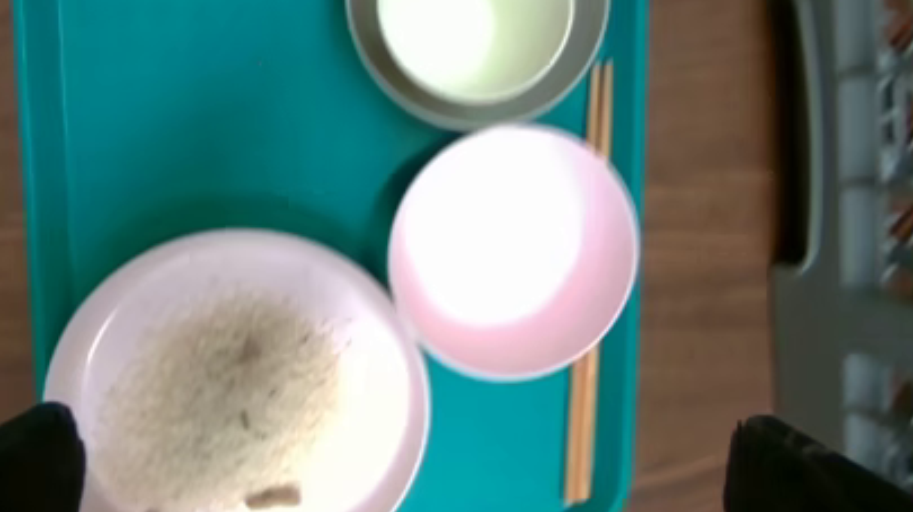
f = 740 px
How far ahead, along the approach direction, is the bowl at (512, 258) from the gripper fingers? 26.0 centimetres
Check the distance from my fingertips to the teal tray at (213, 122). 28.8 centimetres
how far left-right is the bowl at (512, 258) relative to the hand right by 5.5 centimetres
